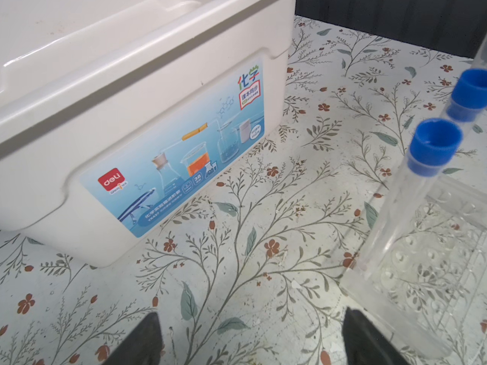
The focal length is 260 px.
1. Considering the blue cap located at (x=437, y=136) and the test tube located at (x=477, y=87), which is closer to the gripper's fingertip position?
The blue cap.
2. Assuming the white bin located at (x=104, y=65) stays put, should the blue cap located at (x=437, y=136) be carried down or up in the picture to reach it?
Up.
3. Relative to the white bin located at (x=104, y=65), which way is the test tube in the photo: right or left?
Right.
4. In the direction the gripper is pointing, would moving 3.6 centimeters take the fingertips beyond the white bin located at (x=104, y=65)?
Nope.
